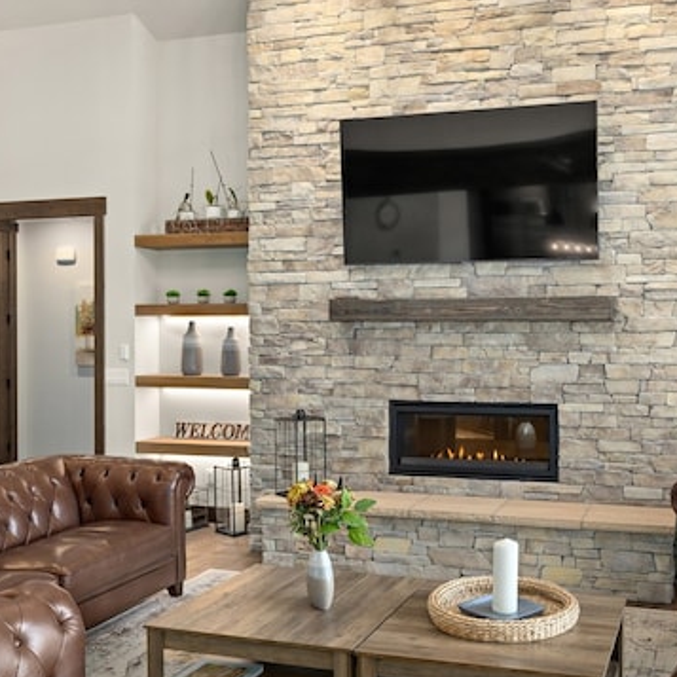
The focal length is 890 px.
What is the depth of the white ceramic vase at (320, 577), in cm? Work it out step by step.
Edge pixels: (319, 550), (322, 611)
Actual size ≈ 22.9 cm
Size in pixels = √((322 − 319)² + (611 − 550)²) = 61 px
Distance from the camera = focal length × actual size ÷ size in pixels = 890 × 22.9 ÷ 61 = 334.1 cm
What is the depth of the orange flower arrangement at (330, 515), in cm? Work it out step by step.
Edge pixels: (287, 502), (375, 502)
Actual size ≈ 32.9 cm
Size in pixels = 375 − 287 = 88 px
Distance from the camera = focal length × actual size ÷ size in pixels = 890 × 32.9 ÷ 88 = 332.7 cm
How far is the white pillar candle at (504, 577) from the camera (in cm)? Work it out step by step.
Edge pixels: (505, 537), (505, 616)
Actual size ≈ 27.9 cm
Size in pixels = 616 − 537 = 79 px
Distance from the camera = focal length × actual size ÷ size in pixels = 890 × 27.9 ÷ 79 = 314.3 cm
